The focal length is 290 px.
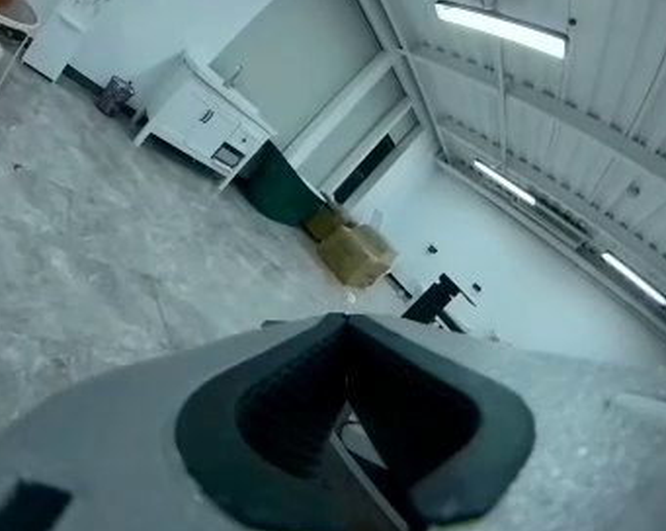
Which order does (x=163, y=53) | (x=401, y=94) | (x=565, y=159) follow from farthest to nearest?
(x=401, y=94) > (x=565, y=159) > (x=163, y=53)

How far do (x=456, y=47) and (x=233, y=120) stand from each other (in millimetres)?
2632

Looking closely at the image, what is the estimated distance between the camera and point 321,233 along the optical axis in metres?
3.88

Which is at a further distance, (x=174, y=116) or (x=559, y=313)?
(x=559, y=313)

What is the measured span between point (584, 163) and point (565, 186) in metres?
0.83

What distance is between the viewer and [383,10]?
265.9cm

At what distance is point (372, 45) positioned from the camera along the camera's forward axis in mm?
3095

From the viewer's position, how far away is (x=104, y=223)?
4.157ft

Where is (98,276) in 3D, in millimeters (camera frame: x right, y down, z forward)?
(-949, 101, 1072)

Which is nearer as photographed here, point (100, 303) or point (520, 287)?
point (100, 303)

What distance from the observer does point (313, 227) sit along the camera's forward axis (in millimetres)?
3942

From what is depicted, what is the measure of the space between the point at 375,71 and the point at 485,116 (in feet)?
5.56

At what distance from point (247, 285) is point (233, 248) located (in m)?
0.36

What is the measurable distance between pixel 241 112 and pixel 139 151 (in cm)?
91.6

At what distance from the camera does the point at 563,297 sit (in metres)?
4.56

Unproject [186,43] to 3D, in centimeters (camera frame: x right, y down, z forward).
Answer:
(-133.2, -182.3, 191.9)

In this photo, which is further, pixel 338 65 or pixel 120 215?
pixel 338 65

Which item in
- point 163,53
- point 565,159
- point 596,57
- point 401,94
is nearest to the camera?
point 596,57

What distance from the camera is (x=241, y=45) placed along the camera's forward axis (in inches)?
88.38

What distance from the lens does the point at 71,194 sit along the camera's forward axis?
3.834 feet

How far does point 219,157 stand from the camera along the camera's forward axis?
250.8cm

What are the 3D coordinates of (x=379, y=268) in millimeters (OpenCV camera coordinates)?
(612, 49, 3925)

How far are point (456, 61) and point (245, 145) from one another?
265.7cm
